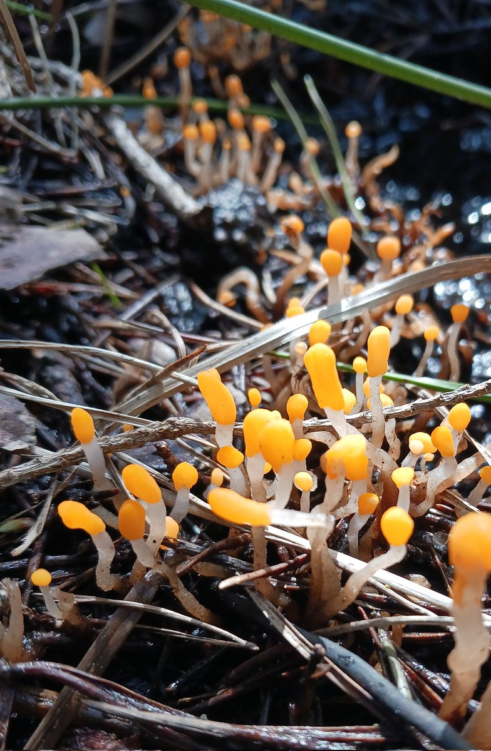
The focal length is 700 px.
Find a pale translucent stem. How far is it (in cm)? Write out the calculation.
Pixel: (466, 647)
Edges: (454, 721), (476, 572)
Apparent size = sqrt((476 - 454)^2 + (721 - 572)^2) = 151 px
Real size: about 1.8 cm
Distance = focal length * real size / apparent size = 700 * 1.8 / 151 = 8.3 cm
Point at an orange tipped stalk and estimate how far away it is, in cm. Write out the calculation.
Pixel: (98, 537)
Edges: (71, 500), (116, 586)
Apparent size = sqrt((116 - 71)^2 + (586 - 500)^2) = 97 px
Real size: about 1.3 cm
Distance = focal length * real size / apparent size = 700 * 1.3 / 97 = 9.4 cm
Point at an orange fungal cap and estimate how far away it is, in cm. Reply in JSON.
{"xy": [324, 376], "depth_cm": 9.9}
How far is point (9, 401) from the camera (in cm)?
11.8
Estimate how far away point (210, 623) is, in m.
0.102
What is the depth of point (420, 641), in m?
0.102
